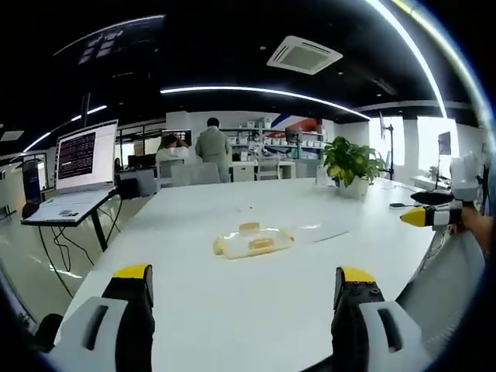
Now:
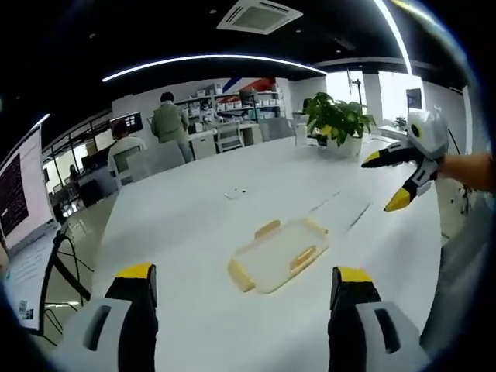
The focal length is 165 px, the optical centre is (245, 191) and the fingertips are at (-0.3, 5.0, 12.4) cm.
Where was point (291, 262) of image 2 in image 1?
[250, 242]
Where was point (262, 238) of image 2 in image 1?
[243, 231]
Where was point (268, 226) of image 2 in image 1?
[250, 224]
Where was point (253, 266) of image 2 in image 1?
[229, 244]
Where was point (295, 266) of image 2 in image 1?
[253, 247]
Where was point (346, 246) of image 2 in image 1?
[302, 251]
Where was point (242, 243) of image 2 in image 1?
[230, 233]
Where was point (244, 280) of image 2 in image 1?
[217, 248]
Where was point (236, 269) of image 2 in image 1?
[216, 242]
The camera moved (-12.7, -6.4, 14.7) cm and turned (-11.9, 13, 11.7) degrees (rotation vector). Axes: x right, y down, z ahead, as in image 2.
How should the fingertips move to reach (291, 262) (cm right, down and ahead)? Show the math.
In image 1: (250, 242)
Lens distortion: too large to triangulate
Depth ≈ 23.1 cm
Right of the camera ≈ 7.2 cm
Down from the camera ≈ 10.9 cm
From the fingertips = (right, down, depth) - fingertips = (7.2, 10.9, 23.1) - (-0.3, 5.0, 12.4) = (7.5, 5.9, 10.7) cm
Would the fingertips close on that exact spot? no
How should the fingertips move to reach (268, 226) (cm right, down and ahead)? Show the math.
In image 1: (250, 224)
Lens distortion: small
With the camera's turn undone = (250, 224) rotated by (11.9, -13, -11.7) degrees = (216, 192)
Shift in x = 216 - 268 = -52 px
Pixels from centre = 216 - 245 = -29 px
Depth = (focal length · move right - pixels from centre · move ahead) / shift = (165 · (-12.7) - (-29) · 14.7) / (-52) = (-2095.5 - (-426.3)) / (-52) = -1669.2 / (-52) = 32.1 cm
Right of the camera ≈ 4.6 cm
Down from the camera ≈ 6.9 cm
From the fingertips = (right, down, depth) - fingertips = (4.6, 6.9, 32.1) - (-0.3, 5.0, 12.4) = (4.9, 1.9, 19.7) cm
Would the fingertips close on that exact spot? no
